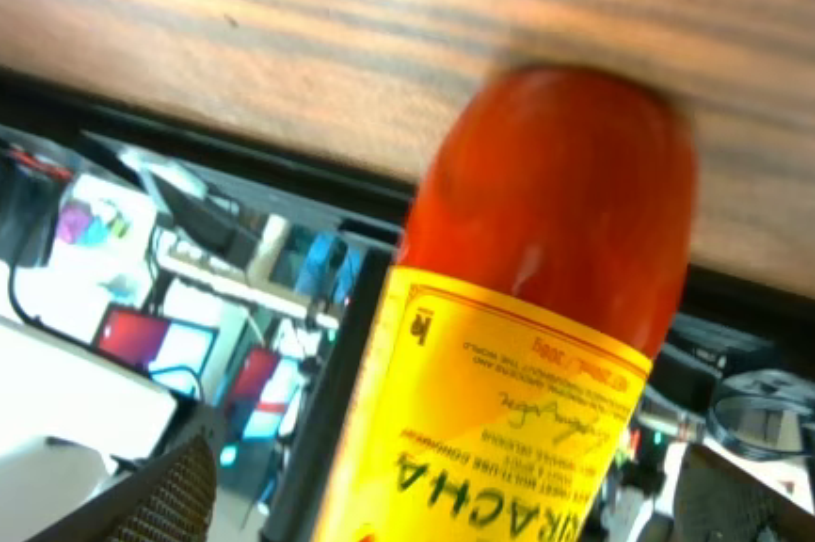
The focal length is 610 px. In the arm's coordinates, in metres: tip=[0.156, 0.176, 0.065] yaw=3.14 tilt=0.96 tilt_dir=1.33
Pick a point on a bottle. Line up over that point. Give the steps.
Bottle: at (531, 298)
Where the gripper would land: (586, 34)
Gap right in the picture ≈ 0.006 m, ignoring height (the point only appears left of the landing spot because of the viewpoint)
Gap up in the picture ≈ -0.013 m
Picture right, in the arm's axes = (cos(yaw), sin(yaw)) = (cos(3.14), sin(3.14)) = (-1.000, 0.002)
Picture up, in the arm's axes = (-sin(yaw), cos(yaw)) = (-0.002, -1.000)
Move = gap right × picture right + gap up × picture up = 0.006 × (-1.000, 0.002) + (-0.013) × (-0.002, -1.000) = (-0.006, 0.013) m
New position = tip + move = (0.156, 0.176) + (-0.006, 0.013) = (0.150, 0.189) m
Distance to move = √((-0.006)² + 0.013²) = 0.014 m
Lined up already (within 0.02 m)? 0.014 < 0.02, so yes
